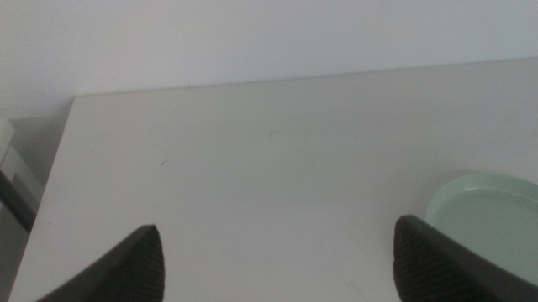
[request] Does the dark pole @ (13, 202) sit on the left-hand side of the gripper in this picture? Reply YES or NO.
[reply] YES.
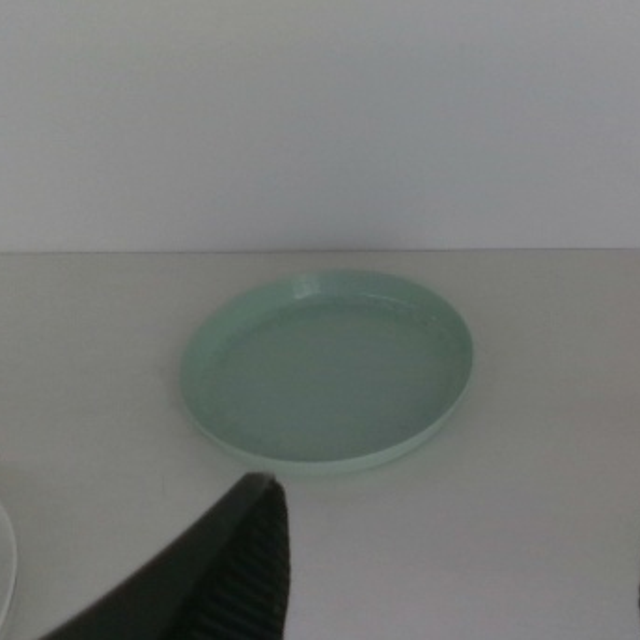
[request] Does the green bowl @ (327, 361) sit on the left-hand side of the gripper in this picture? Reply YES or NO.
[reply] YES.
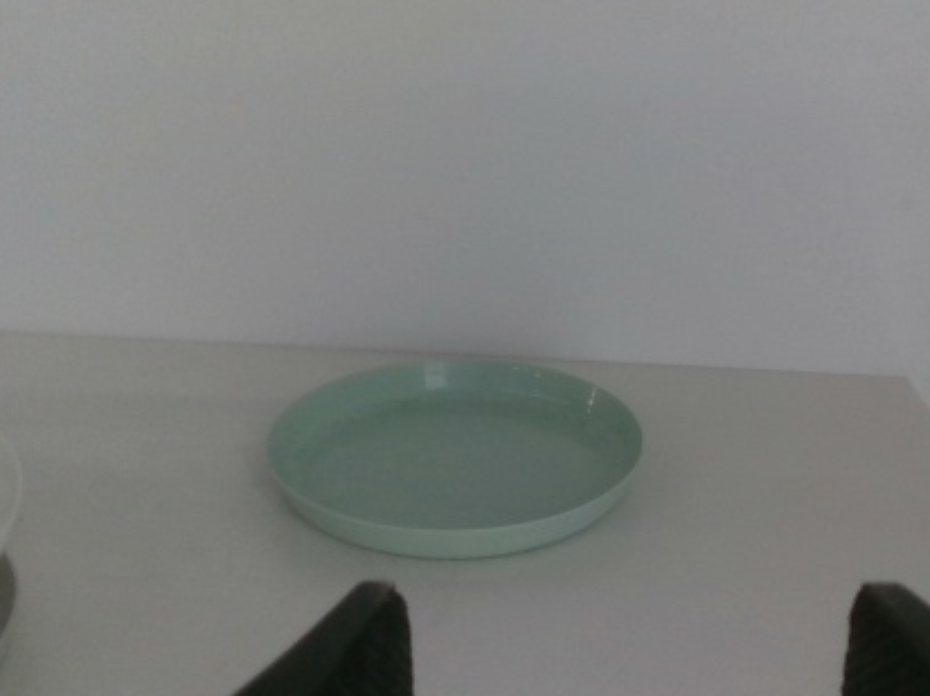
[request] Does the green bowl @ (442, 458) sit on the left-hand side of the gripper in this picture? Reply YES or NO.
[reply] YES.
